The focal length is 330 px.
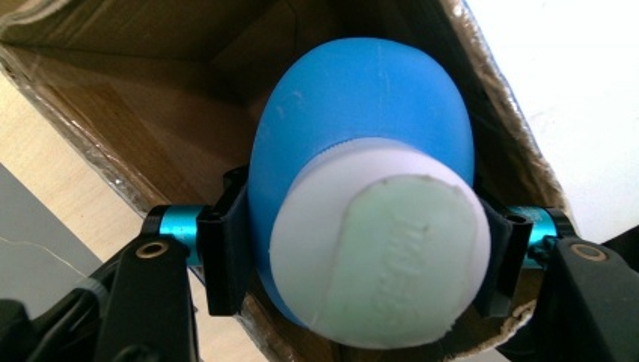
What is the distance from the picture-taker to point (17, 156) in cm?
27.7

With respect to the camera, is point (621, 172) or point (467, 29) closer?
point (467, 29)

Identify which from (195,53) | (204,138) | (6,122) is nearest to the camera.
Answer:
(204,138)

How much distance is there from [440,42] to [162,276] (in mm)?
82

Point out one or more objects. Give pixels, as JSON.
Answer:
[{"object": "blue bottle", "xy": [362, 144]}]

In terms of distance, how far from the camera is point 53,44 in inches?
3.47

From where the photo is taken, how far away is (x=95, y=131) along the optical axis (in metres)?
0.088

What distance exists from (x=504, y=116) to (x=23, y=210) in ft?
4.462

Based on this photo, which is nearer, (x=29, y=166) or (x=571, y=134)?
(x=571, y=134)

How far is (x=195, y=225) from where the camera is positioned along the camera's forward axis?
0.073m

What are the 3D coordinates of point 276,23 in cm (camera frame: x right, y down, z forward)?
(-3.0, -10.9, 22.4)

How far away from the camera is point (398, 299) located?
6.1 cm

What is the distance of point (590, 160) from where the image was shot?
9.81 inches

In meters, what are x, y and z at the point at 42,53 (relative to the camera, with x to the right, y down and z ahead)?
(-0.073, -0.034, 0.086)

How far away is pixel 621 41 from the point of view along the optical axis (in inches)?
8.84

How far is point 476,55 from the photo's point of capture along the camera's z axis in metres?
0.076

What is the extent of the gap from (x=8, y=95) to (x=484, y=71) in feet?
1.133

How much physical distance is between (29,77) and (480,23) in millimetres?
246
